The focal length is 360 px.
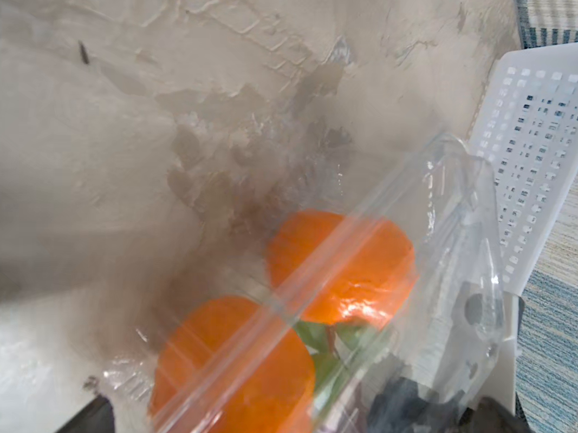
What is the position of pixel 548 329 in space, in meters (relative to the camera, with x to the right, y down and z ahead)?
(0.424, 0.172, 0.587)

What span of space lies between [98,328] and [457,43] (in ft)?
0.985

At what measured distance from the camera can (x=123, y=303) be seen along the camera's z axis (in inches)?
4.91

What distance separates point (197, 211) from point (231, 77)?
0.047m

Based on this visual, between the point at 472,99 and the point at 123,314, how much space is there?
37.5 cm

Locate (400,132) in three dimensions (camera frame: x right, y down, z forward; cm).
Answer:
(7.9, -5.6, 25.5)

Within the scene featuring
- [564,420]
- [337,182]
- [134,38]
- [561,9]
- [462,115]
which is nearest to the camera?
[134,38]

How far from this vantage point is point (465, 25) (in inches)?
11.12

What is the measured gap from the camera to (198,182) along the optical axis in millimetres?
131

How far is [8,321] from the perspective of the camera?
98 millimetres

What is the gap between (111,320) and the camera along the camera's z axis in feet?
0.406

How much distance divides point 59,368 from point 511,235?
0.393 meters

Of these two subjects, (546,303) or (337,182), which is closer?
(337,182)

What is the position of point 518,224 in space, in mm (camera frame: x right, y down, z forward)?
(233, 8, 363)

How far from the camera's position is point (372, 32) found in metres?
0.183

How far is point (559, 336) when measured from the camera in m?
0.577

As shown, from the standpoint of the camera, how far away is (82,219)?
0.104m

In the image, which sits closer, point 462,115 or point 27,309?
point 27,309

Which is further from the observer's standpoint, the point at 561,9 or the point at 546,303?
the point at 546,303

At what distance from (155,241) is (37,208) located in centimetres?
3.8

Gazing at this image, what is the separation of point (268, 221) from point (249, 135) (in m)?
0.043

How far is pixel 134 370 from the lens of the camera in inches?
5.49

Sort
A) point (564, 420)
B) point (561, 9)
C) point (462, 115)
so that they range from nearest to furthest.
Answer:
1. point (462, 115)
2. point (561, 9)
3. point (564, 420)
